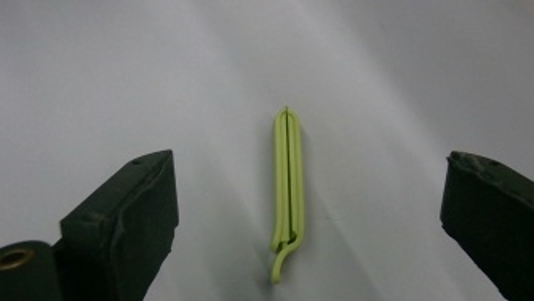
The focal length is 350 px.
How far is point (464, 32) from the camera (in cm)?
18.3
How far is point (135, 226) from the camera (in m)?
0.071
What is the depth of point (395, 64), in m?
0.171
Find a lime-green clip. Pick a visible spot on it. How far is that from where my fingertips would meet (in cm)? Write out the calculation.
Where the fingertips would meet: at (308, 168), depth ≈ 11.2 cm
Lime-green clip: at (290, 189), depth ≈ 13.8 cm
Forward = object depth − fingertip depth = 13.8 − 11.2 = 2.6 cm
Right of the fingertips ≈ -0.5 cm
Down from the fingertips ≈ 1.0 cm
Total distance = √(forward² + right² + down²) = √(2.6² + (-0.5)² + 1.0²) = 2.8 cm
